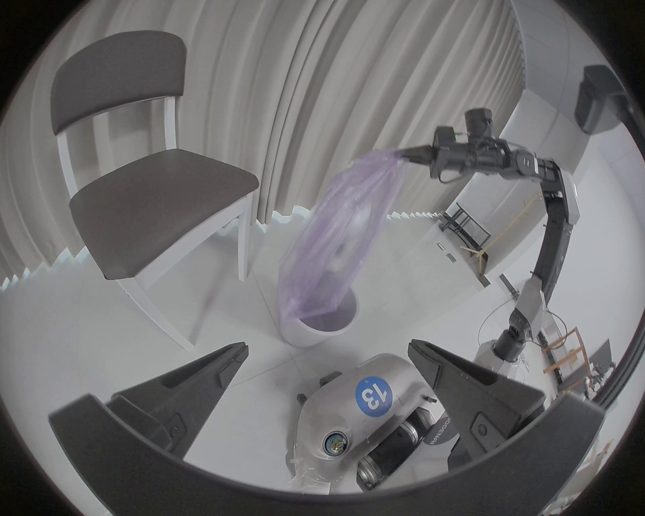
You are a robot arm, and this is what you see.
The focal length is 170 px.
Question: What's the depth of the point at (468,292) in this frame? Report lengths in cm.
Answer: 126.7cm.

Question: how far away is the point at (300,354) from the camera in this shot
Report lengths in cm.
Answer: 58.2cm.

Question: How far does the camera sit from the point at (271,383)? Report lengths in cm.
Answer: 48.5cm.

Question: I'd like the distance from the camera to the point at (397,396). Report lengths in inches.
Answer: 12.4in.

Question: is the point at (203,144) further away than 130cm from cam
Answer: Nope.

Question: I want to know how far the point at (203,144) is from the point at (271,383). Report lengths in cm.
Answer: 92.9cm.

